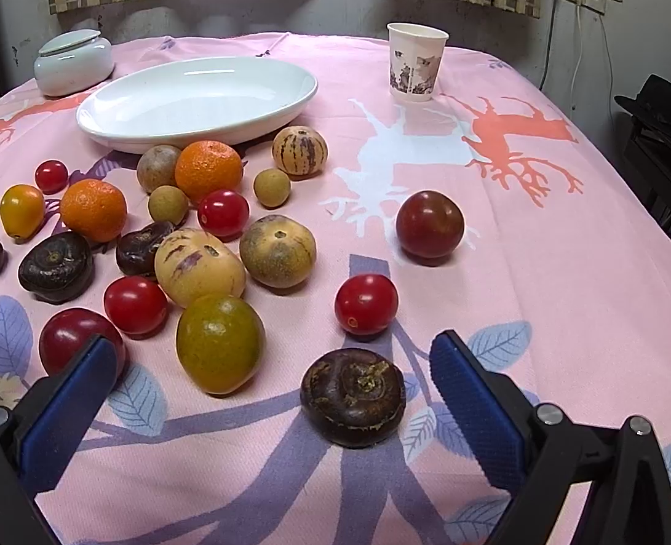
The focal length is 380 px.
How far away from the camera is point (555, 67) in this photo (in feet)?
3.001

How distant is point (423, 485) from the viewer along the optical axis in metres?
0.135

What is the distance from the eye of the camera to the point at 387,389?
146mm

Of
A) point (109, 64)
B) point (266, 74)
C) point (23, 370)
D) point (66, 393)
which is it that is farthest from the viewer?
point (109, 64)

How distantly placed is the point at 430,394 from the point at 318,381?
0.186 ft

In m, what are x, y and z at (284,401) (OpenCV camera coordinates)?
(-0.021, 0.057, 0.159)

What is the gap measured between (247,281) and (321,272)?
1.64 inches

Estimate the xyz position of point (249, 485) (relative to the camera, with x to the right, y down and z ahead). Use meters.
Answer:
(-0.030, 0.085, 0.130)

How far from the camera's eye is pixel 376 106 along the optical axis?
38.2 cm

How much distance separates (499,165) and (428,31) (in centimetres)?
21.4

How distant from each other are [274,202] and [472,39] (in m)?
1.031

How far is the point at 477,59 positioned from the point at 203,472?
2.219 ft

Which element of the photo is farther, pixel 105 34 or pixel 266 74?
pixel 105 34

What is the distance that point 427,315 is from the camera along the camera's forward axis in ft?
0.647

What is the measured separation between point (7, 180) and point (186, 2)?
0.976 m

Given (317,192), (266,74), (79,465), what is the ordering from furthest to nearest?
(266,74), (317,192), (79,465)

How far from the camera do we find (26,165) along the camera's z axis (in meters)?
0.275

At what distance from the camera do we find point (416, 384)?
16.9 cm

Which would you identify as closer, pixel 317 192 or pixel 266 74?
pixel 317 192

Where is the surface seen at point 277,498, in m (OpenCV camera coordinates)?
(-0.019, 0.089, 0.127)

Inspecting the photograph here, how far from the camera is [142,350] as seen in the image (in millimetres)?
166

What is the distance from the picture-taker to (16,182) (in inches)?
10.03

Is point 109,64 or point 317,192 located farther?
point 109,64
